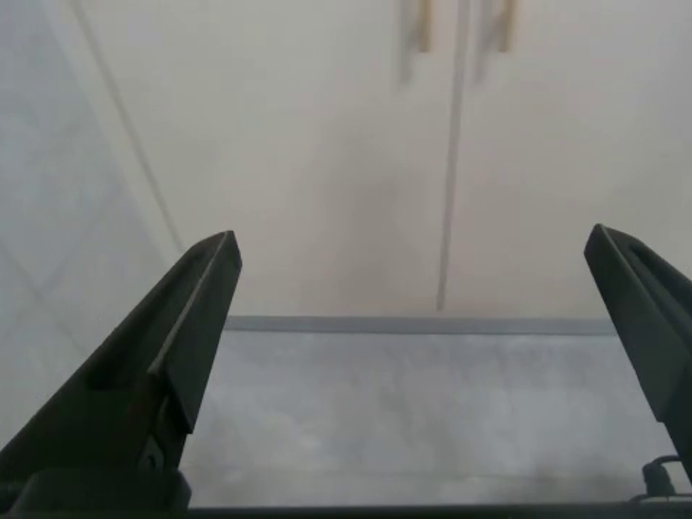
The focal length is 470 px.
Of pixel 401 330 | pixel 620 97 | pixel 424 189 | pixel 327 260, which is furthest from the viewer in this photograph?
pixel 401 330

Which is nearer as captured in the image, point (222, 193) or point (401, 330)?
point (222, 193)

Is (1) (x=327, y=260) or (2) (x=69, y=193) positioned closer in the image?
(2) (x=69, y=193)

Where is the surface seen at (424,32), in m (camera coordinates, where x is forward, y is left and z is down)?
(0.472, -0.080, -0.230)

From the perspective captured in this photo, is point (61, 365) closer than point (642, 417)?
Yes

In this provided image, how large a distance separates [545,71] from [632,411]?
1.850 feet

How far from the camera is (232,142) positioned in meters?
0.58

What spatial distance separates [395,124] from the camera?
1.806 ft

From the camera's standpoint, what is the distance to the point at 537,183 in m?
0.59

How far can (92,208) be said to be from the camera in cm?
57.3

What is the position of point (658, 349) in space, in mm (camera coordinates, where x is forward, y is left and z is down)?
(92, -64, 19)

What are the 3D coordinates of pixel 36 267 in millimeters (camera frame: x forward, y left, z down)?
(494, 312, 8)

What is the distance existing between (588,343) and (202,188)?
0.69 meters

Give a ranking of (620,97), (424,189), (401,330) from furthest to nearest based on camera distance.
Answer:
1. (401,330)
2. (424,189)
3. (620,97)

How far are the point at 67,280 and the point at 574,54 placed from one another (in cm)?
60.1

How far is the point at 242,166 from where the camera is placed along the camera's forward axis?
23.87 inches

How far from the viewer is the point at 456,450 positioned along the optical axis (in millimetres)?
707

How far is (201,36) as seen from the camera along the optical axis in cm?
50.0

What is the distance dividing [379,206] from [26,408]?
1.484ft

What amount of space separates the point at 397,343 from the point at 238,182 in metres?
0.41

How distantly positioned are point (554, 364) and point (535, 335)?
0.207 ft

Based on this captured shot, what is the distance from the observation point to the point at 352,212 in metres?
0.64

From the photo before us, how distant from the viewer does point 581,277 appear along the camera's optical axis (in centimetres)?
69.8
